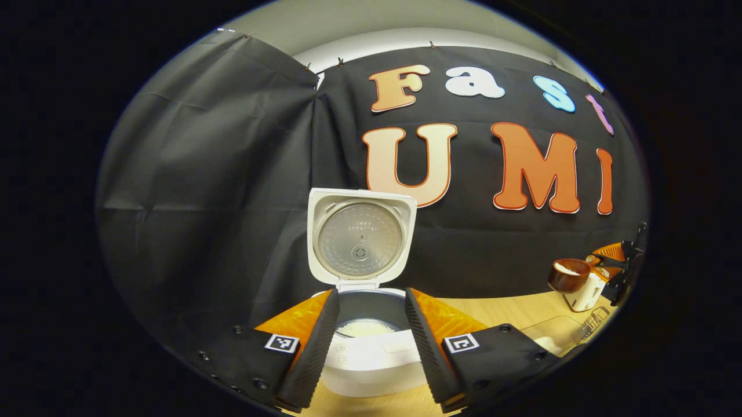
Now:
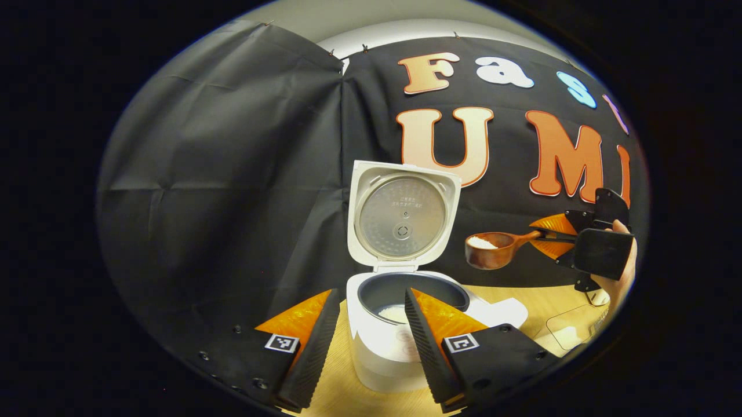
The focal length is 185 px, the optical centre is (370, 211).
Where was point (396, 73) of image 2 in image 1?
[366, 90]
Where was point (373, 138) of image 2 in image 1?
[341, 157]
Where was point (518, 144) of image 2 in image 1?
[482, 159]
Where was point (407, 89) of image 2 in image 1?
[374, 107]
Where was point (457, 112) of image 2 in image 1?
[420, 130]
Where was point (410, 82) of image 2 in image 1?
[378, 99]
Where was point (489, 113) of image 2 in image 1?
[453, 129]
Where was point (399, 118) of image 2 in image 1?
[364, 138]
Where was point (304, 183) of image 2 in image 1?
[274, 204]
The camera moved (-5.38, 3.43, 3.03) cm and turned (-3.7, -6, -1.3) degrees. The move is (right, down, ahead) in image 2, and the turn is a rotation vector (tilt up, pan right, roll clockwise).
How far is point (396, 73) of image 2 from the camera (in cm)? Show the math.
Same point in image 1: (366, 90)
Lens distortion: too large to triangulate
Depth ≈ 62.6 cm
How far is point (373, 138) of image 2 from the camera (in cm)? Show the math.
Same point in image 1: (341, 157)
Lens distortion: too large to triangulate
Depth ≈ 75.7 cm
